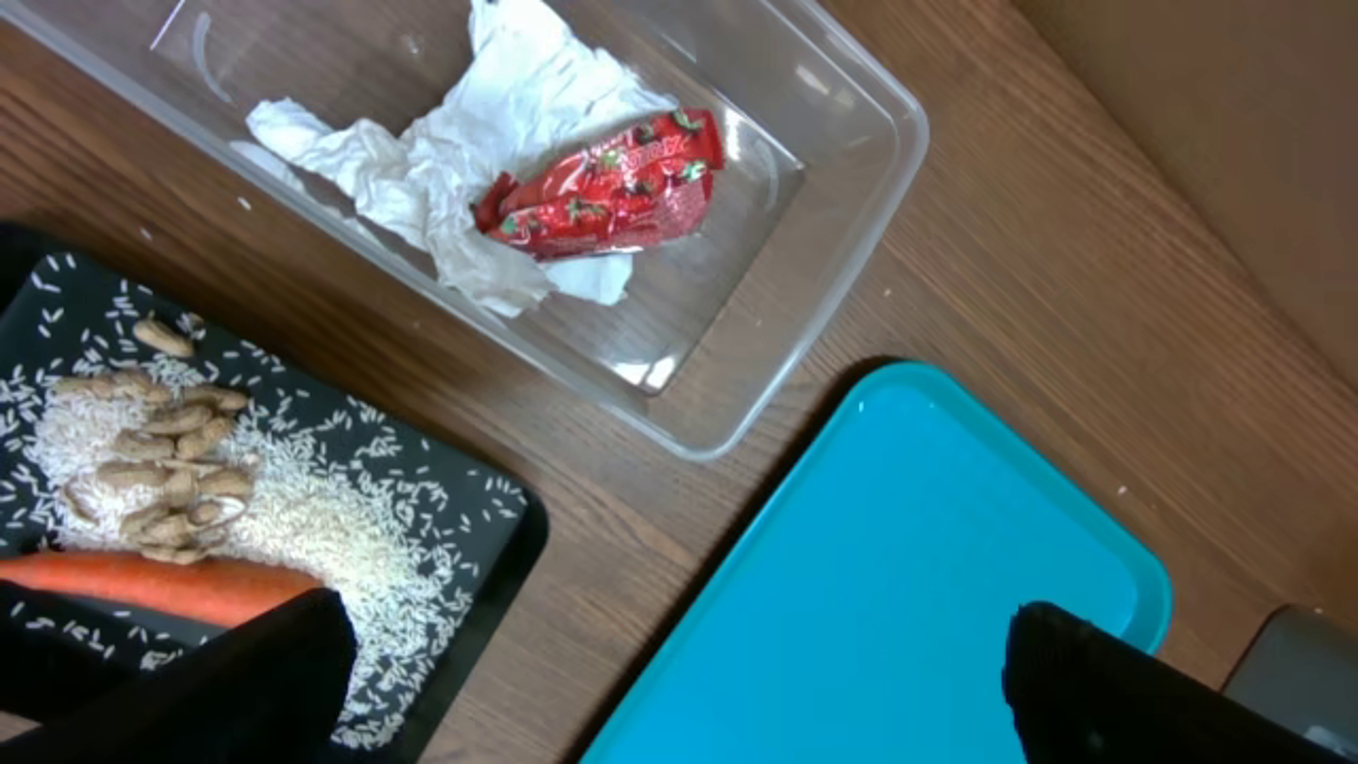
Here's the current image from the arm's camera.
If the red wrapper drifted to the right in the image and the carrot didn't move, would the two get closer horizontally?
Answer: No.
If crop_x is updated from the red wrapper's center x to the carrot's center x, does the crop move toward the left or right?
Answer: Left.
